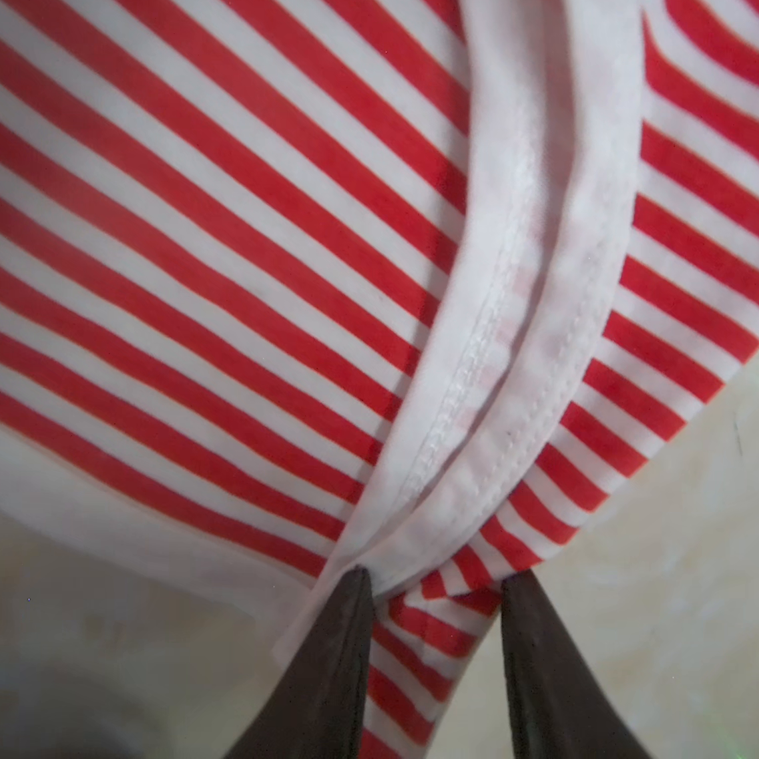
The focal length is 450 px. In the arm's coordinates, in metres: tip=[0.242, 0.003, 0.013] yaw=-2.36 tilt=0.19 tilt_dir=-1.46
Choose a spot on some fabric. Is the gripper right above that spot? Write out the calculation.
Fabric: pixel (285, 265)
Going straight down, the gripper lands at: (428, 600)
Offset right in the image ≈ -0.023 m
Offset up in the image ≈ 0.066 m
Image right, in the arm's axes = (cos(yaw), sin(yaw)) = (cos(-2.36), sin(-2.36)) = (-0.710, -0.704)
Image up, in the arm's axes = (-sin(yaw), cos(yaw)) = (0.704, -0.710)
Move = offset right · image right + offset up · image up = -0.023 · (-0.710, -0.704) + 0.066 · (0.704, -0.710) = (0.063, -0.031) m
Target = tip + move = (0.242, 0.003) + (0.063, -0.031) = (0.305, -0.028) m
Distance to move = √(0.063² + (-0.031)²) = 0.070 m
Lined up (within 0.02 m)? 0.070 ≥ 0.02, so no
